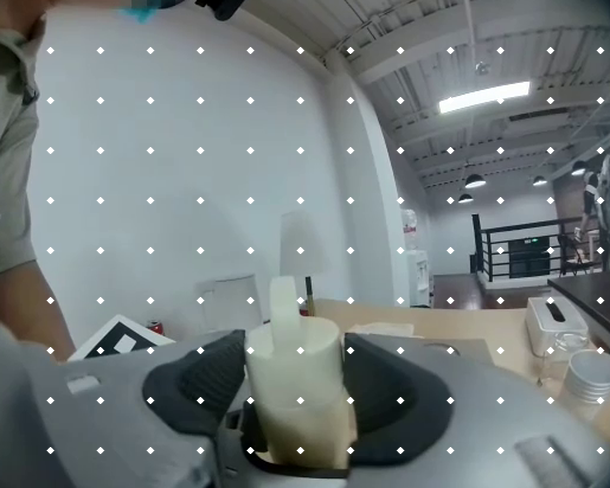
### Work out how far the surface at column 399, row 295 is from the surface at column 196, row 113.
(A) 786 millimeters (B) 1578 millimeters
B

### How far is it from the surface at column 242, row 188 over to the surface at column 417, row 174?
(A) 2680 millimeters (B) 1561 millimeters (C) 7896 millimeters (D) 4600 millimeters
D

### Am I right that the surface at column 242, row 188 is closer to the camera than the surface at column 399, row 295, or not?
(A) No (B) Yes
B

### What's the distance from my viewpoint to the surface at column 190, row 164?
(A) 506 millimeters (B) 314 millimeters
A

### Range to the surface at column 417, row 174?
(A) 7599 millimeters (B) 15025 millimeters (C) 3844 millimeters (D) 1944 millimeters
C

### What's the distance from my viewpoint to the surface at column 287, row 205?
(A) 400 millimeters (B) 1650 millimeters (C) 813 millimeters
C

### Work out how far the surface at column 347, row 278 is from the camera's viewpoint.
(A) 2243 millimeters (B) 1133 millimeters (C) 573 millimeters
B

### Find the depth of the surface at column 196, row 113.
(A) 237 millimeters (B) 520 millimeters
B

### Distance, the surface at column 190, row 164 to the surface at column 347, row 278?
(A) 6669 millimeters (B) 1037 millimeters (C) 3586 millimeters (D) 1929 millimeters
B

